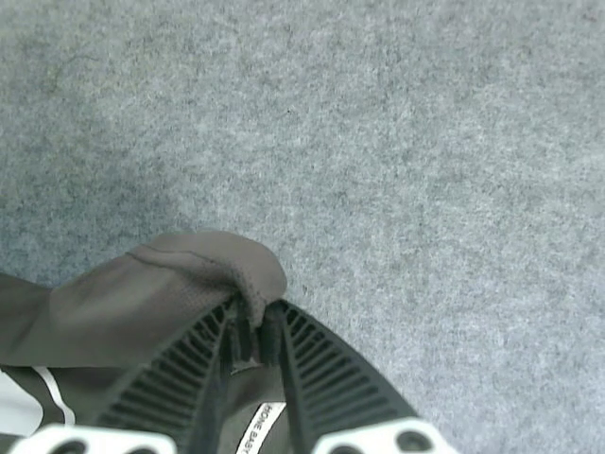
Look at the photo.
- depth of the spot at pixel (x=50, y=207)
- The camera is separated from the spot at pixel (x=50, y=207) by 239 millimetres.
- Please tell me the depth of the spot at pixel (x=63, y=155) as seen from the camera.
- The depth of the spot at pixel (x=63, y=155) is 244 millimetres.
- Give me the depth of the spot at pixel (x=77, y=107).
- The spot at pixel (x=77, y=107) has a depth from the camera of 249 millimetres.
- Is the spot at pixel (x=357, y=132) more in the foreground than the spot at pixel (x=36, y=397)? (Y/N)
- N
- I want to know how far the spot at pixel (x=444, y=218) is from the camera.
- The distance from the camera to the spot at pixel (x=444, y=218) is 242 millimetres.
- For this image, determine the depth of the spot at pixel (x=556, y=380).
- The spot at pixel (x=556, y=380) appears at a camera distance of 231 millimetres.
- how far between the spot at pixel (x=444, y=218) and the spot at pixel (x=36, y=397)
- The distance of the spot at pixel (x=444, y=218) from the spot at pixel (x=36, y=397) is about 229 millimetres.
